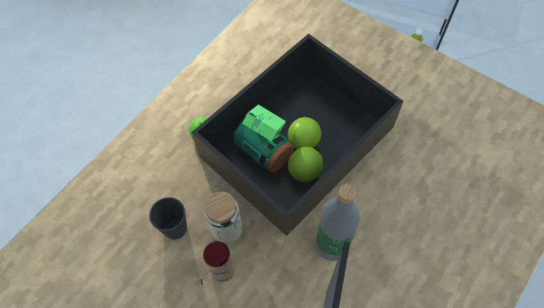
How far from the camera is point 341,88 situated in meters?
1.311

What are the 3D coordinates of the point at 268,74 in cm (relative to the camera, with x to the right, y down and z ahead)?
(-0.9, -19.6, 122.3)

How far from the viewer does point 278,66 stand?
4.053 ft

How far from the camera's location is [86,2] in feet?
8.425

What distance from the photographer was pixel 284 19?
57.08 inches

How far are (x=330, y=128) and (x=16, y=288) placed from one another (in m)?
0.817

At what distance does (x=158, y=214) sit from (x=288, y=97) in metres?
0.460

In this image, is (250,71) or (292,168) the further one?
(250,71)

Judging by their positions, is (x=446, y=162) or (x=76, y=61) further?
(x=76, y=61)

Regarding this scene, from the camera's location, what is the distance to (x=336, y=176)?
1138 mm

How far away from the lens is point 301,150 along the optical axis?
3.797ft

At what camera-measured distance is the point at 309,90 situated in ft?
4.359

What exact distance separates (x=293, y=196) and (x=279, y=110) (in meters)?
0.247

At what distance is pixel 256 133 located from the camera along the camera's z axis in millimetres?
1168

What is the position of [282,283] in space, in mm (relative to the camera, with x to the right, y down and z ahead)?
(23, 284, 1096)

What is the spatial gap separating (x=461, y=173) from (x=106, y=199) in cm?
85.9

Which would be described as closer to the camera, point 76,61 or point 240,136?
point 240,136
